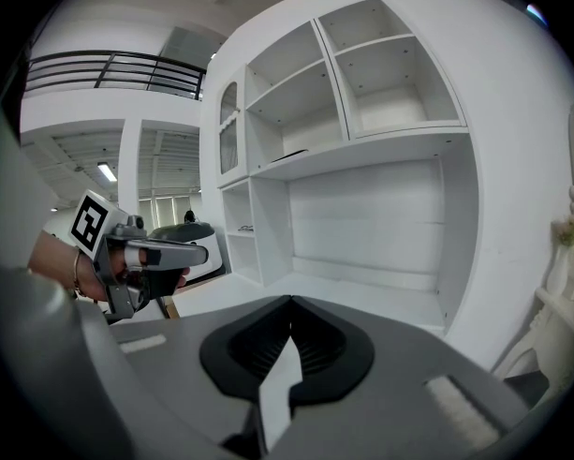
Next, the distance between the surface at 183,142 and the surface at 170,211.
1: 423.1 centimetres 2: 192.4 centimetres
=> 1
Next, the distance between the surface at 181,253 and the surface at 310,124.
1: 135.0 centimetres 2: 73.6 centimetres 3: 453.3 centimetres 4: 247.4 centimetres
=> 2
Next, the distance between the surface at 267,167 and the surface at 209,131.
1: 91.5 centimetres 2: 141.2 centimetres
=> 2
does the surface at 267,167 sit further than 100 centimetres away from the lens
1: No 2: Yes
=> 1
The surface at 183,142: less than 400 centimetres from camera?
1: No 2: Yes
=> 2
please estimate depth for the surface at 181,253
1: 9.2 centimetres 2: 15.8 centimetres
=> 2
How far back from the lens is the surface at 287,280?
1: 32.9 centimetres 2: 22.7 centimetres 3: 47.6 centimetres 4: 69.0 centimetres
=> 4
